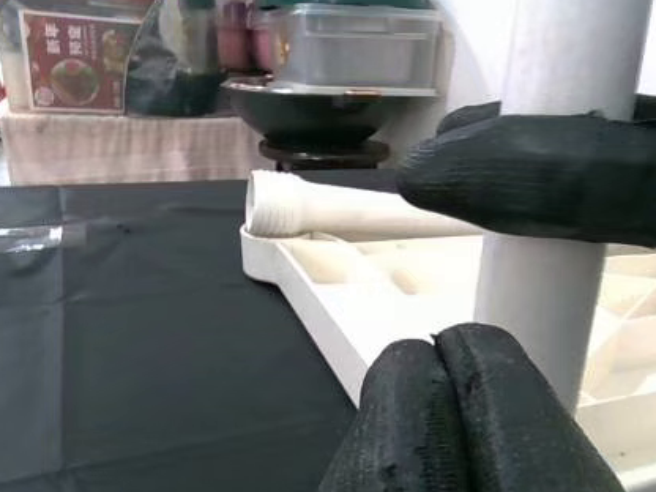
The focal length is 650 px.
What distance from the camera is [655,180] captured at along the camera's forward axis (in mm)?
132

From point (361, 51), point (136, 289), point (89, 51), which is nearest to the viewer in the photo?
point (136, 289)

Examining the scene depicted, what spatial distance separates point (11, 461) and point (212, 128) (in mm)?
1067

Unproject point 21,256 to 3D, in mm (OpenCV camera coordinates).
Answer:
(-223, 9, 502)

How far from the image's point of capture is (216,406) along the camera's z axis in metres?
0.319

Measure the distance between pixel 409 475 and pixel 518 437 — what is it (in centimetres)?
1.2

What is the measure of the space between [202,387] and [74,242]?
0.818 ft

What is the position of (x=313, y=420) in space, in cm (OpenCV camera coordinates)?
(-0.7, 8.4, 30.6)

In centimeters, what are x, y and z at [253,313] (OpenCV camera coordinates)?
(-4.7, 4.4, 42.1)

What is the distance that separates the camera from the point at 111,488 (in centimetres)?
26.2

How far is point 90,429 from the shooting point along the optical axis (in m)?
0.300

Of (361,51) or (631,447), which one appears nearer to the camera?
(631,447)

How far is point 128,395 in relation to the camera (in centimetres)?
32.8

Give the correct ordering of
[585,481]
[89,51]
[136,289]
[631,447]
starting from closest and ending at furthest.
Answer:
[585,481]
[631,447]
[136,289]
[89,51]

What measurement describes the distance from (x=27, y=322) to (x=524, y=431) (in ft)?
1.285

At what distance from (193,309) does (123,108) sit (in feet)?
3.028

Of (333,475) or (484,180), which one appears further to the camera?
(484,180)

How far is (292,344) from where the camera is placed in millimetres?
378

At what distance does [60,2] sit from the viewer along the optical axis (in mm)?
1200

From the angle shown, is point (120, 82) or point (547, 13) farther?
point (120, 82)

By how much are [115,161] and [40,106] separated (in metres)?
0.152

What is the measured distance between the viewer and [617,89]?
139 mm

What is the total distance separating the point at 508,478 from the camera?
0.060 metres
